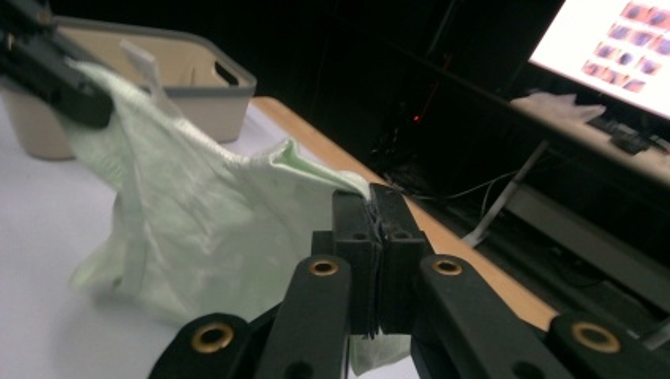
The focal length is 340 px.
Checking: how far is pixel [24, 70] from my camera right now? 5.9 inches
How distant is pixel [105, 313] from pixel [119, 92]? 6.9 inches
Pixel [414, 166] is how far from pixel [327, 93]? 30.4 inches
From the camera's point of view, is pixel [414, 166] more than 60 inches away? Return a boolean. True
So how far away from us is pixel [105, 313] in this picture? 9.8 inches
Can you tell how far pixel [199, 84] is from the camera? 22.4 inches
